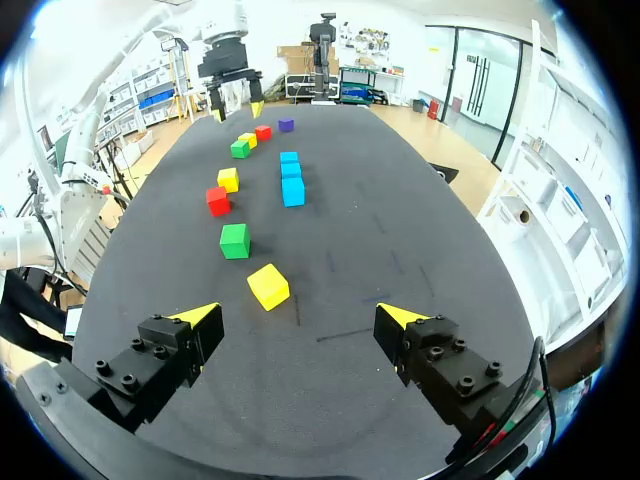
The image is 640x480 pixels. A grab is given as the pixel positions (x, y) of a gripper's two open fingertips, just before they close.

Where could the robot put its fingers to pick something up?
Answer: [[249, 305], [289, 277]]

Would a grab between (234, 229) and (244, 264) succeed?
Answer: Yes

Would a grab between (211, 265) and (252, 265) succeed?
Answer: No

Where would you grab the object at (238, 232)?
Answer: [[218, 246], [257, 245]]

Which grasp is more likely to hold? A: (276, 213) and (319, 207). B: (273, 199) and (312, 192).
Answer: B

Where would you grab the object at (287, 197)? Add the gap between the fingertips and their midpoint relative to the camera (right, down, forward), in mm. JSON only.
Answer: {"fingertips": [[276, 197], [310, 194]], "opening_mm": 52, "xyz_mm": [-20, -57, 317]}

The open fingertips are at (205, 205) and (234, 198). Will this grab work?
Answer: Yes

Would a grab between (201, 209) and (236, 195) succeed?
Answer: Yes

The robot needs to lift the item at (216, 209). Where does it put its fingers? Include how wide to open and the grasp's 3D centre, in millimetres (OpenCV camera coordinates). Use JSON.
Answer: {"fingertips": [[204, 210], [236, 200]], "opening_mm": 52, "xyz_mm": [-133, -43, 305]}

